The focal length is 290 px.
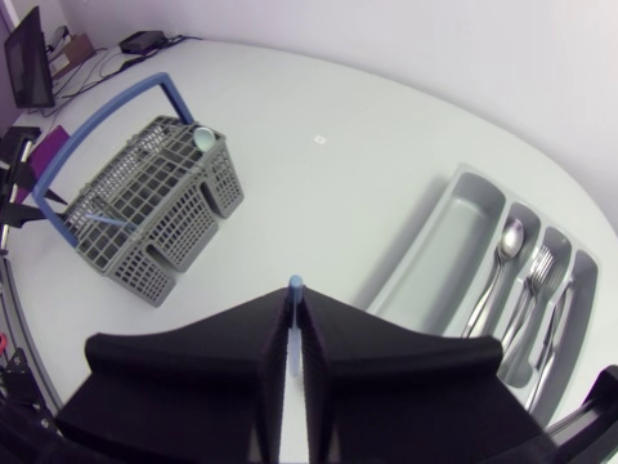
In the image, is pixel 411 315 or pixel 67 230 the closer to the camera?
pixel 67 230

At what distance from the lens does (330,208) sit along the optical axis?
41.2 centimetres

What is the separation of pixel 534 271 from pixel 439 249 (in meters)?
0.15

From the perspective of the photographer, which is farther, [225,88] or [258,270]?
[225,88]

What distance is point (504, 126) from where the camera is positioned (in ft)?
1.63

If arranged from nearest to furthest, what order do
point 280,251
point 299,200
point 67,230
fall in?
point 67,230 → point 280,251 → point 299,200

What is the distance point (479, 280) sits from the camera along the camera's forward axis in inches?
11.31

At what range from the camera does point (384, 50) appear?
1.785 ft

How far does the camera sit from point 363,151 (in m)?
0.47

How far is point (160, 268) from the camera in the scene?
0.32m

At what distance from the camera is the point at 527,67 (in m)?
0.37

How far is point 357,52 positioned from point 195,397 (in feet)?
2.36

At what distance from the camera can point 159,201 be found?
0.29m

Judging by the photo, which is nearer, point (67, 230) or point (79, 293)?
point (67, 230)

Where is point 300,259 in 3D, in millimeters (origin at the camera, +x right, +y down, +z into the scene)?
(-11, 35, 374)

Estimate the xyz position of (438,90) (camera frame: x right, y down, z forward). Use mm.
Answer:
(287, -304, 543)

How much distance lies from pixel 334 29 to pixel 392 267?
560 millimetres

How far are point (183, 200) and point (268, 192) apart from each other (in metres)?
0.15

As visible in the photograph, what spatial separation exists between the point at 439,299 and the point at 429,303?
1.5cm

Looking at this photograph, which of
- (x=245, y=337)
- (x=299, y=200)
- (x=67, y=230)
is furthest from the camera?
(x=299, y=200)

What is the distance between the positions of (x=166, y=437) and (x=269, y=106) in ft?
1.95

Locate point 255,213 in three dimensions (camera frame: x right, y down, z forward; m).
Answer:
(-0.077, -0.027, 0.416)

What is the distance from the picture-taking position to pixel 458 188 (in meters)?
0.38
